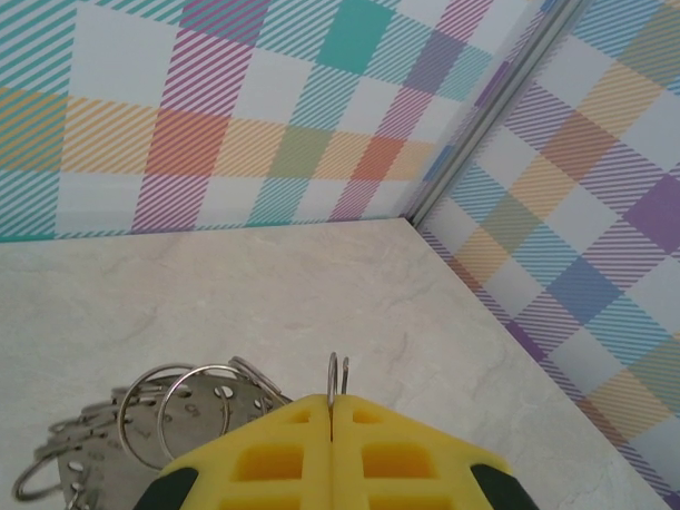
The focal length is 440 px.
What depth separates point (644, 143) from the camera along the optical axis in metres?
0.681

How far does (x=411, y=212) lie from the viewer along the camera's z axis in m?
0.962

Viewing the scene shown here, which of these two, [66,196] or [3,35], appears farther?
[66,196]

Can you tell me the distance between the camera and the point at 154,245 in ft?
1.794

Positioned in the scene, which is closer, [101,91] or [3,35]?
[3,35]

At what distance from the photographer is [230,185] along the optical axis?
1.992 ft

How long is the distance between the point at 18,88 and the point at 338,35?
346 mm

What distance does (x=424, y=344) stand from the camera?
649mm

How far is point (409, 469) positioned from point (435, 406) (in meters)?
0.530

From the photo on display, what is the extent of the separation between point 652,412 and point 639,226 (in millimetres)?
297

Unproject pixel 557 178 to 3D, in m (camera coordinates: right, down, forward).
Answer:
(0.383, -0.135, 0.777)

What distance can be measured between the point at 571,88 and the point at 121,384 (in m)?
0.799

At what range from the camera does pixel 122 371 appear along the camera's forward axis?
0.409 meters

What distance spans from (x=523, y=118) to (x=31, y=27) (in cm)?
74.9

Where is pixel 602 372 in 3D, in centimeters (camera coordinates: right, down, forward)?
(44.7, 20.0, 75.0)

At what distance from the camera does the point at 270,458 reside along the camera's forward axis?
72mm

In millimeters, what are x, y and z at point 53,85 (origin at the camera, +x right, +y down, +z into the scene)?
(-263, -156, 391)

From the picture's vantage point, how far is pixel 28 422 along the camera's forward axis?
1.122 feet

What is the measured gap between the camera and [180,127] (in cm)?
49.7

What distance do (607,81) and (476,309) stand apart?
16.83 inches

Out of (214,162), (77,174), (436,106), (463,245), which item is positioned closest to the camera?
(77,174)

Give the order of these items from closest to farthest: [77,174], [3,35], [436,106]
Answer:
1. [3,35]
2. [77,174]
3. [436,106]
